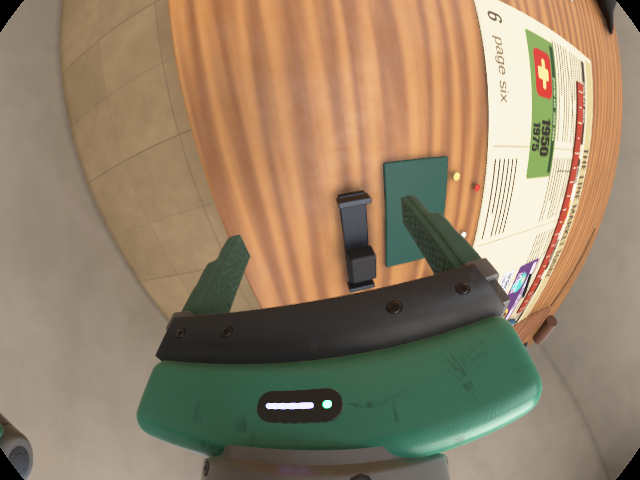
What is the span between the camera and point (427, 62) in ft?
0.874

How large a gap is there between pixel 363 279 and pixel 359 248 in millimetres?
55

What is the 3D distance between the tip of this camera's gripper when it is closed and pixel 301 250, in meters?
0.281

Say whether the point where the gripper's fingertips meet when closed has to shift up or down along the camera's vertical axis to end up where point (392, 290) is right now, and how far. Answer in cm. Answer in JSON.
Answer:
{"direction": "down", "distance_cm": 2.2}

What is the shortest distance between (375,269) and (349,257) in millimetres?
51

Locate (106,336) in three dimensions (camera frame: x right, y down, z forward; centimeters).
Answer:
(-128.0, 57.9, 86.4)

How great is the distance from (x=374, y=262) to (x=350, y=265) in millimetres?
41

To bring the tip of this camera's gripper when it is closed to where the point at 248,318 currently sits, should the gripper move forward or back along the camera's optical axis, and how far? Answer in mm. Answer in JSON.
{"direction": "back", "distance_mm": 86}

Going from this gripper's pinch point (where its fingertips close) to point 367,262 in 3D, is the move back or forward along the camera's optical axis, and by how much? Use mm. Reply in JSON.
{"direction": "forward", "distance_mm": 221}

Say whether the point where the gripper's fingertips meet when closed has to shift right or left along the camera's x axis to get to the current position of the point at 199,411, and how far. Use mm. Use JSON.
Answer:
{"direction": "left", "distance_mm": 30}

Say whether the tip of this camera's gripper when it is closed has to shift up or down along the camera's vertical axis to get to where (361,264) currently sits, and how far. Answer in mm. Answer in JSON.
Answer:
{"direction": "down", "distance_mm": 48}

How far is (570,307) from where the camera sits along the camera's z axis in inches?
54.67

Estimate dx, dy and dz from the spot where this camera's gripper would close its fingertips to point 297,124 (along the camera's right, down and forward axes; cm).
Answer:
(-3.4, -16.4, 15.9)

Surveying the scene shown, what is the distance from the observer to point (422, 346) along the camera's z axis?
45 millimetres

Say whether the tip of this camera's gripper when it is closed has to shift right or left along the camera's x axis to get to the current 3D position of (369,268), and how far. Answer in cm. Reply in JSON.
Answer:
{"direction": "right", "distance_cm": 8.3}

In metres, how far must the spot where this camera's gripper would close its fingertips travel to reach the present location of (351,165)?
0.236

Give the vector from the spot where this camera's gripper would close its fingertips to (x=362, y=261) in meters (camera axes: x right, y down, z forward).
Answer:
(0.069, 0.043, 0.218)

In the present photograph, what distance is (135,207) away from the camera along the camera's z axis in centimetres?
103.7

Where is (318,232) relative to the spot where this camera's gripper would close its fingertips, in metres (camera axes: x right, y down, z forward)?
(-0.003, -0.006, 0.261)

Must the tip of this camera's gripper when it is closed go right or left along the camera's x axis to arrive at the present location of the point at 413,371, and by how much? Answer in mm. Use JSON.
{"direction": "right", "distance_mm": 19}
